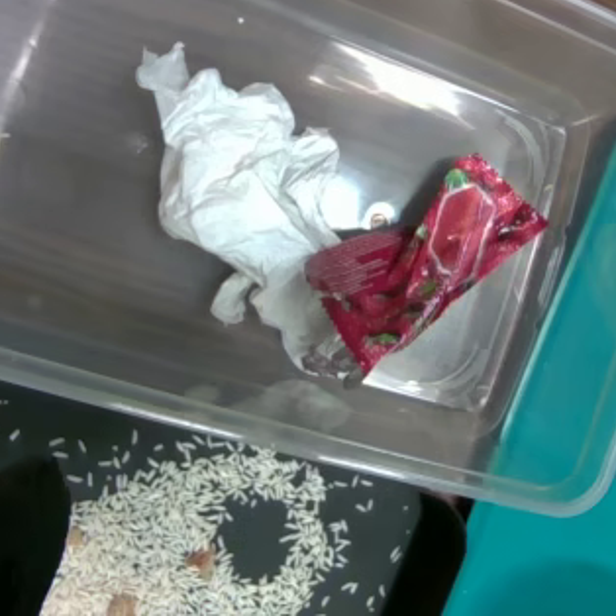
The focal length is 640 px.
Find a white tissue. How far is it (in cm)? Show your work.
Position in the image: (244, 177)
Edges: (162, 220), (322, 194)
Size in pixels = sqrt((322 - 162)**2 + (220 - 194)**2) = 162 px
True size ~ 7.1 cm
Depth = focal length * true size / size in pixels = 640 * 7.1 / 162 = 28.0 cm
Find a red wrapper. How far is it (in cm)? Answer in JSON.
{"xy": [393, 275], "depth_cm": 28.8}
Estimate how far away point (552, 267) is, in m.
0.338
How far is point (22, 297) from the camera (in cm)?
29.0
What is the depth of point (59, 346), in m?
0.289
